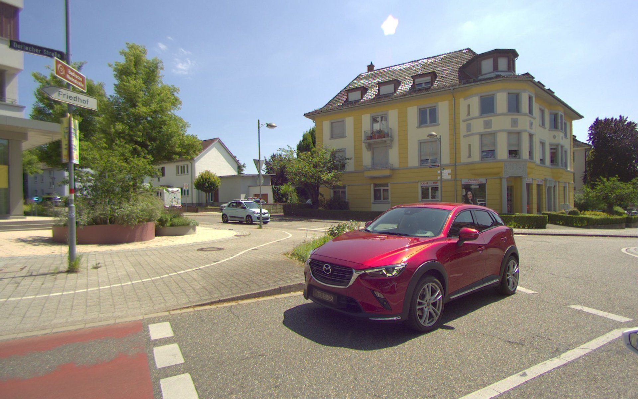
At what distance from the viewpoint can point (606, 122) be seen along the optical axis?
45891 millimetres

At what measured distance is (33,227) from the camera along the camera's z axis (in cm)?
1293

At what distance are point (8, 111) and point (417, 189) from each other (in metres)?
27.8

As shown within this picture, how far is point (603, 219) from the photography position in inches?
946

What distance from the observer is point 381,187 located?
32.3 m

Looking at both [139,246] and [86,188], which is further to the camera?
[86,188]

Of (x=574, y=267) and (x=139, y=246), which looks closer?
(x=574, y=267)

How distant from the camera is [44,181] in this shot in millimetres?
66010

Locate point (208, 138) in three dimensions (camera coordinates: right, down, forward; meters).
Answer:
(-16.87, -9.17, 48.89)

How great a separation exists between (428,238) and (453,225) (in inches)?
22.0

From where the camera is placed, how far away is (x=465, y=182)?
3324 cm

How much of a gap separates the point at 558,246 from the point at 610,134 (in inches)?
1853

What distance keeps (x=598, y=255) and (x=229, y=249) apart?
10.3 metres

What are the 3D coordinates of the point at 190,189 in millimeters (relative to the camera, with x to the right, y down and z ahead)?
(-18184, -1723, 45572)

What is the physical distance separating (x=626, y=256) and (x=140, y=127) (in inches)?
1040

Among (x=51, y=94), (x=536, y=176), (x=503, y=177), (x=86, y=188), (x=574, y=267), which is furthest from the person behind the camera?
(x=536, y=176)

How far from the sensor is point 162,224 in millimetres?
12906

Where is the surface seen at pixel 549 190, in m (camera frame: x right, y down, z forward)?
(22.75, -1.12, 32.63)

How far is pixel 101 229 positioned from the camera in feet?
33.8

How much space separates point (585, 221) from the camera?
21640mm

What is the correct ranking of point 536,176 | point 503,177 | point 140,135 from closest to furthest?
point 140,135, point 503,177, point 536,176

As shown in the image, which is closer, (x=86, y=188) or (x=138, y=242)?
(x=138, y=242)

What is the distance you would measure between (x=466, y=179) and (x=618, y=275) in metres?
22.1
